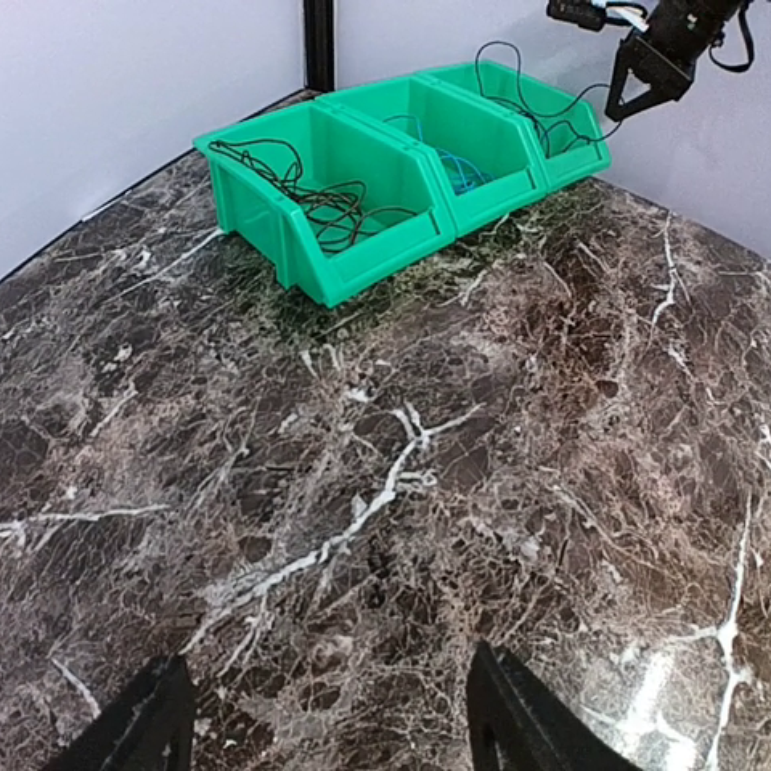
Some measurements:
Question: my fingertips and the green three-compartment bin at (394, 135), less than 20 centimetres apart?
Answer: no

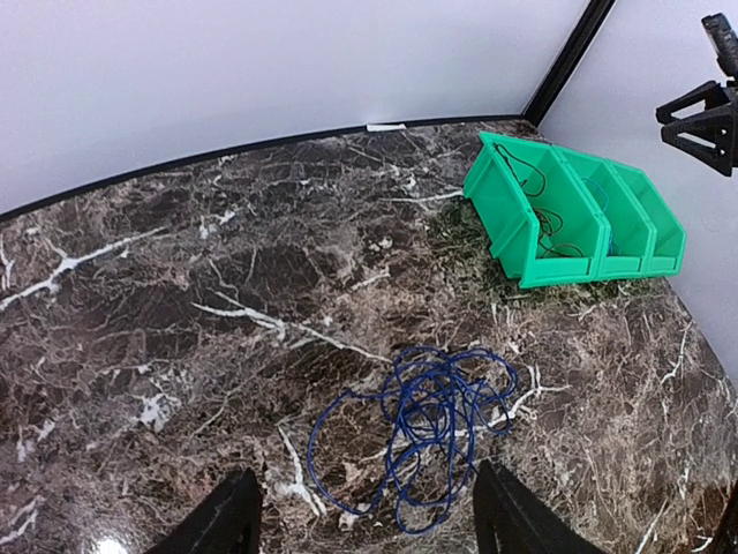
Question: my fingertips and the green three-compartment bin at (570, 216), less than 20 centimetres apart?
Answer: no

